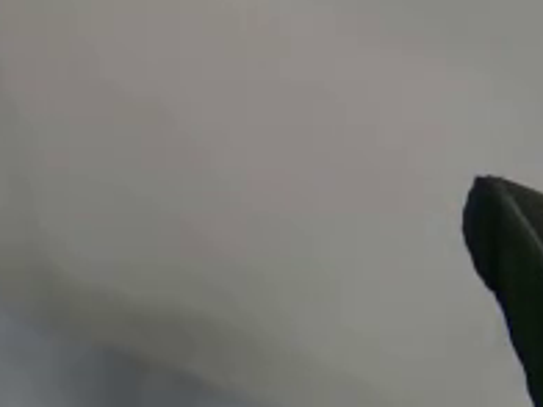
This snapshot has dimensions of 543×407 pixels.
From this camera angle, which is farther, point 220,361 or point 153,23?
point 220,361

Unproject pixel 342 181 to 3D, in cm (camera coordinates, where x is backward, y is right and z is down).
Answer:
(-59.1, 4.1, -1.4)

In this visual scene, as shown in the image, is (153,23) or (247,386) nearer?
(153,23)

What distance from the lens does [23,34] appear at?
577 mm

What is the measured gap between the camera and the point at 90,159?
665mm

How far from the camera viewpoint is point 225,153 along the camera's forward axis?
24.02 inches

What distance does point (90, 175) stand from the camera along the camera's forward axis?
686mm

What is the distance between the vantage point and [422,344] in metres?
0.714

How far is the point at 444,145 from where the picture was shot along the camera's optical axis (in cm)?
53.9

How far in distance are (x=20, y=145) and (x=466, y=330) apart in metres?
0.352

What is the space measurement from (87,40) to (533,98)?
0.845 feet

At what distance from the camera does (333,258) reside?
666 millimetres

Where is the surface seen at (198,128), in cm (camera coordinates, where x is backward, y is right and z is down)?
(-59.7, -4.9, -4.9)

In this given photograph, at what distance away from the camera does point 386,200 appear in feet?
1.940

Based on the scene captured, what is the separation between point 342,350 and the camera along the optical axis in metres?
0.754

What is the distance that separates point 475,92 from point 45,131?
1.018 ft

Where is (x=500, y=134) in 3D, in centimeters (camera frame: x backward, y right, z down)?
(-51.9, 11.6, -3.6)

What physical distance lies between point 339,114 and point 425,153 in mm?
53

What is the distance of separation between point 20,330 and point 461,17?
609 mm

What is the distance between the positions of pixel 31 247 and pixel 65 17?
1.048 feet

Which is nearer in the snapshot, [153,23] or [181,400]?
[153,23]
